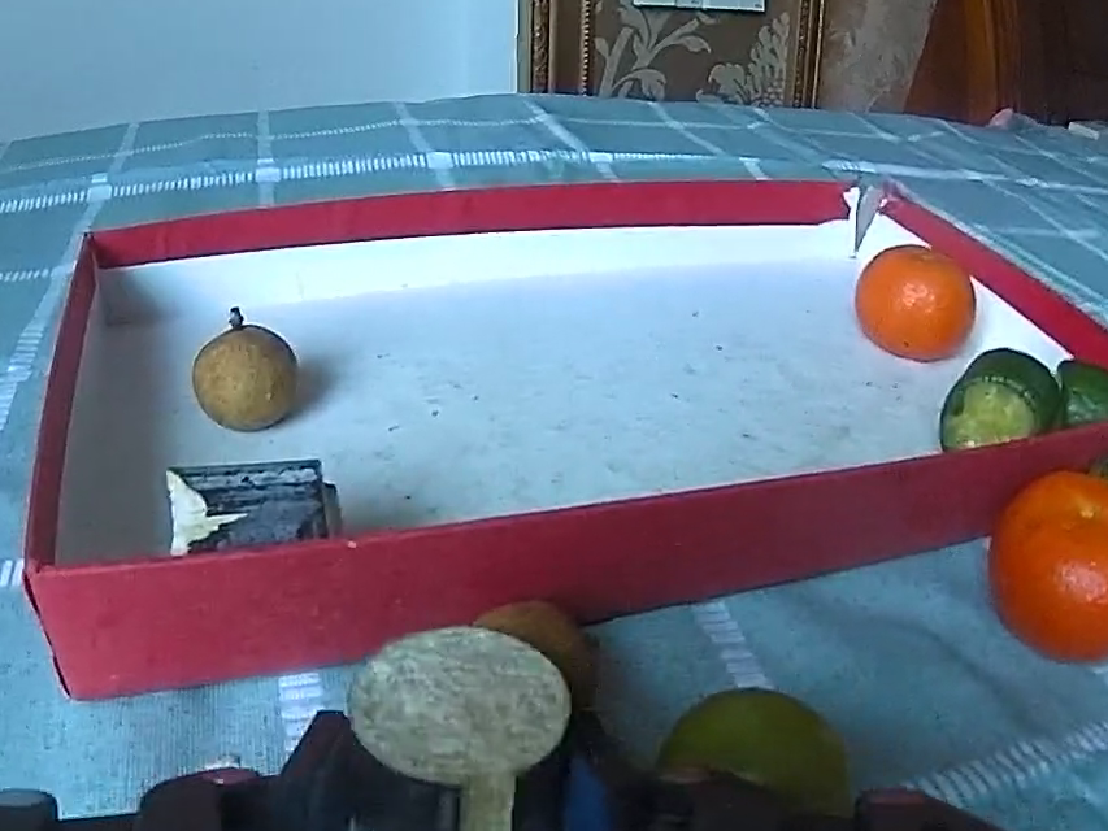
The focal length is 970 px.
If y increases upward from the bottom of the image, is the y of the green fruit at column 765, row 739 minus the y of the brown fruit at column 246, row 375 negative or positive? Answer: negative
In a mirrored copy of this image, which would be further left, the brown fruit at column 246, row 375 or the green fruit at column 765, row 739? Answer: the green fruit
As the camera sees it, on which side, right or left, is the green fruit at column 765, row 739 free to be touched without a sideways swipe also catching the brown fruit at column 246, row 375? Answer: right
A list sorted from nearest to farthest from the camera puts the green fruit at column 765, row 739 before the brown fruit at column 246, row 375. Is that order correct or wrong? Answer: correct
